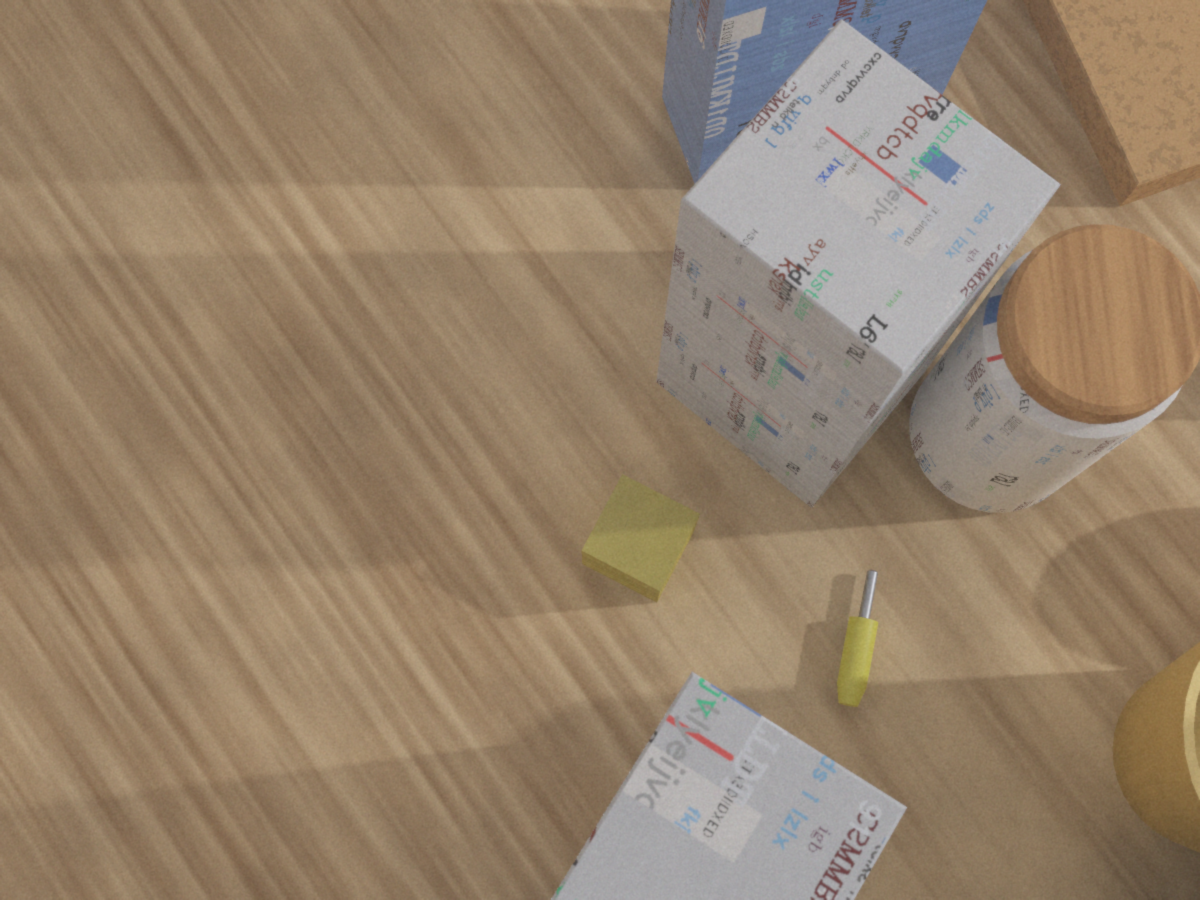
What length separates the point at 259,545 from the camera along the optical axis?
593 millimetres

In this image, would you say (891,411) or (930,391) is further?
(891,411)

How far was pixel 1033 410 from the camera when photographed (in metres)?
0.476

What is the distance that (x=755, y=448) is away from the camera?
1.911 feet

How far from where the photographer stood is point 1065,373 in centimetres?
46.0

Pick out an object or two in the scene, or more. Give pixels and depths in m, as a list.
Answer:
- plug [858,648]: 0.575 m
- cube [639,538]: 0.563 m

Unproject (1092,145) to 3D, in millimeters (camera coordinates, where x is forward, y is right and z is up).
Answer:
(626, 187, 116)

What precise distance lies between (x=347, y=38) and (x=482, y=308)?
12.2 centimetres

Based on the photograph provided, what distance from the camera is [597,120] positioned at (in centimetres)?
63.0

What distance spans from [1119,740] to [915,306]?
0.727 ft

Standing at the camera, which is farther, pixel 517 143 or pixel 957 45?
pixel 517 143

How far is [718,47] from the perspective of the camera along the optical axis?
0.510m

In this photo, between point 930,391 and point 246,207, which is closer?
point 930,391

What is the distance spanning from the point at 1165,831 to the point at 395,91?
38.5 cm

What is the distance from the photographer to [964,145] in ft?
1.416

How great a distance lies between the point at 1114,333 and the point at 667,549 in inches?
6.72

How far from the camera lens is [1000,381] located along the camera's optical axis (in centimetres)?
47.9

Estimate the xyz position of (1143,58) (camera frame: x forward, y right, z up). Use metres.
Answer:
(0.612, 0.202, 0.145)
